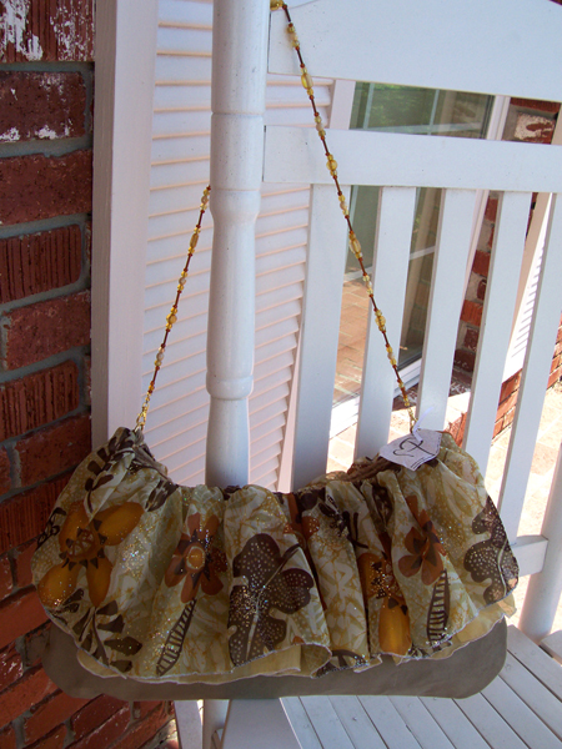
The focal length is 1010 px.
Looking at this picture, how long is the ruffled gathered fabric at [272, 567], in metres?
0.300m.
